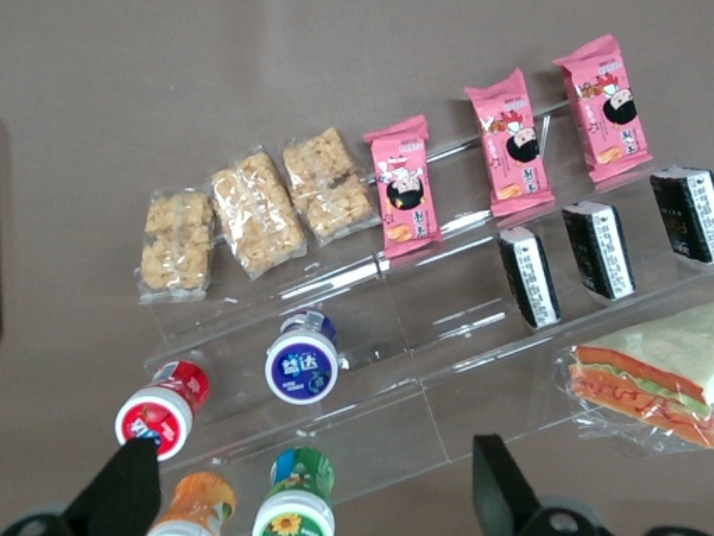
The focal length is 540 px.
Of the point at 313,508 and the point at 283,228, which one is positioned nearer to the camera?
the point at 313,508

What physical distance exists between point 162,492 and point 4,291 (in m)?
0.298

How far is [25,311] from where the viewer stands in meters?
0.571

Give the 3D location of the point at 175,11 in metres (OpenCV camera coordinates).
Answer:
(-0.181, -0.254, 0.523)

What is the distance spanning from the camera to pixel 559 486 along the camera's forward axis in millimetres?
614

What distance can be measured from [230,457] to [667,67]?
1.838 feet

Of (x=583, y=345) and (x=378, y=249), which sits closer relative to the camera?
(x=583, y=345)

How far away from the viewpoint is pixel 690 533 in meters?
0.091

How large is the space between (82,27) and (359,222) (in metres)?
0.339

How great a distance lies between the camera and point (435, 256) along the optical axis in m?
0.564

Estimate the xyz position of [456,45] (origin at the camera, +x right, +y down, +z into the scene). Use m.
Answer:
(0.100, -0.223, 0.532)

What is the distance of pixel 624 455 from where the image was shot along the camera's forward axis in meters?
0.610

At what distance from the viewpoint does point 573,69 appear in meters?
0.480

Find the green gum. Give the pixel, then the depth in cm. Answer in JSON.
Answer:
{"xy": [293, 514], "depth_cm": 35.9}

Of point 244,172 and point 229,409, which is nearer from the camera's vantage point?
point 244,172

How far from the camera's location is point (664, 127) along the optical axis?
0.547 metres

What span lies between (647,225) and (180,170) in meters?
0.484

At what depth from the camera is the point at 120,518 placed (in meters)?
0.117
